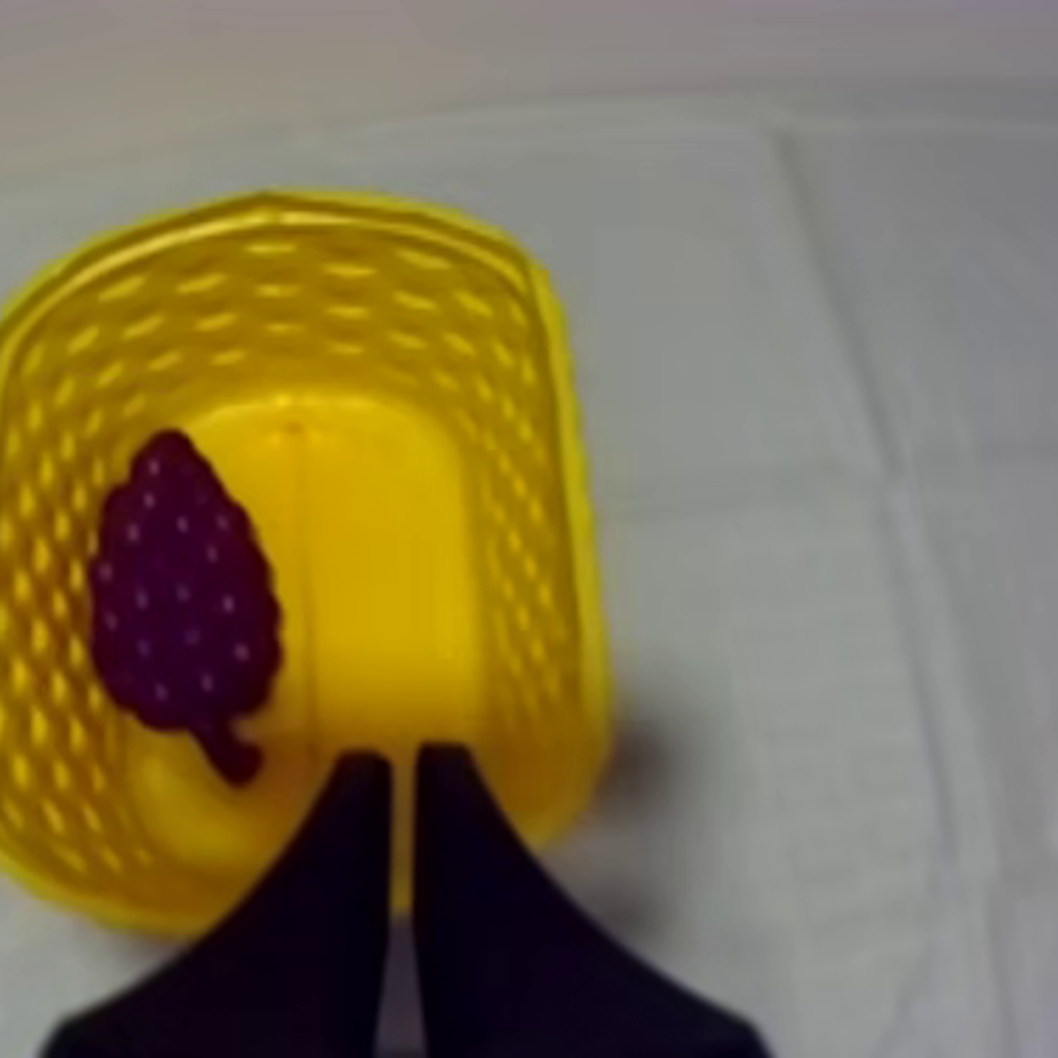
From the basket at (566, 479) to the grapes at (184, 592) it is 5 inches.
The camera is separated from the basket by 12 inches.
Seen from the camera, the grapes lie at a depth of 13 inches.
